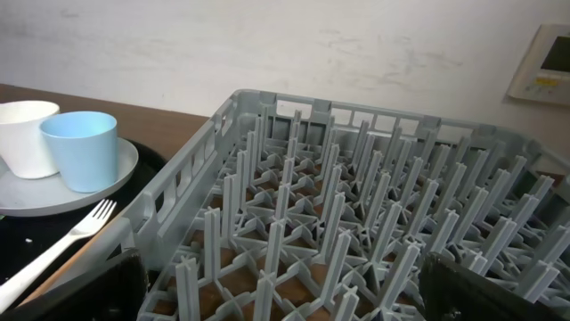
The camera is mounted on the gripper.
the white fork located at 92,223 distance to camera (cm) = 31.9
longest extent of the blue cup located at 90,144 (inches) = 4.0
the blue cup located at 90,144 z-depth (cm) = 32.8
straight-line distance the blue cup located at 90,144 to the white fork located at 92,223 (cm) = 8.9
